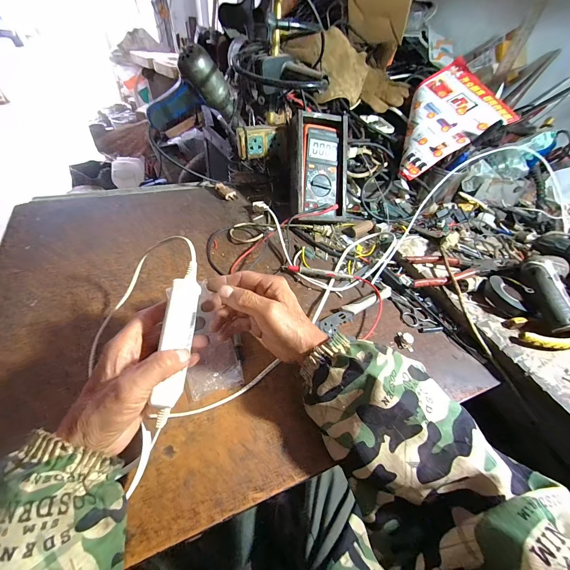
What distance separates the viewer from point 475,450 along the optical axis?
0.856 feet

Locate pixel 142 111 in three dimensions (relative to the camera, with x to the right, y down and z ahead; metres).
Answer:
(-0.897, -1.089, 1.737)

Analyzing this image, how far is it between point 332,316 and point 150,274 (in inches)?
11.73

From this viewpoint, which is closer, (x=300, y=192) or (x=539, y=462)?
(x=539, y=462)

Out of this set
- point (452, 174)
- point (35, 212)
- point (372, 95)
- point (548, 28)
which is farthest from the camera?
point (548, 28)

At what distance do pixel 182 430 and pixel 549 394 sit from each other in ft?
1.52

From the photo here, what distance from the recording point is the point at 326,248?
1.777 feet

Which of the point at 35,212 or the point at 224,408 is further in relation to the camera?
the point at 35,212

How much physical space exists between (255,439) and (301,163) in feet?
1.52

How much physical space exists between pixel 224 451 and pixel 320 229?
419 mm

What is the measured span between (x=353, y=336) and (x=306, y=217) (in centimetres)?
25.3

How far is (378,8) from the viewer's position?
2.170 feet

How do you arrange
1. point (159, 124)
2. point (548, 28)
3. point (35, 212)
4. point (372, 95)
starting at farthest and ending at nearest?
point (159, 124)
point (548, 28)
point (372, 95)
point (35, 212)

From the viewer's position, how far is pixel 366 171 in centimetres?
65.8

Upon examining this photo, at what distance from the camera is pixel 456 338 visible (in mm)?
437

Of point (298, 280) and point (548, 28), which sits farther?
point (548, 28)

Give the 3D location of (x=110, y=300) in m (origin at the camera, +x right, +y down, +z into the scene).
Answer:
(-0.254, 0.023, 0.403)

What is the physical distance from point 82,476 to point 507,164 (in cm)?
89.9

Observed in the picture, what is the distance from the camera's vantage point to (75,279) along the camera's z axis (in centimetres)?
42.0

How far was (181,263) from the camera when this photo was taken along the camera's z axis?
47.0 centimetres

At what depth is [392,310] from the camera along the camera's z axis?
461mm

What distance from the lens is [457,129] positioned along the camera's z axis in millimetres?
623

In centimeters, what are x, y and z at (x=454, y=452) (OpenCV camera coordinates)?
(16.1, 15.9, 26.2)
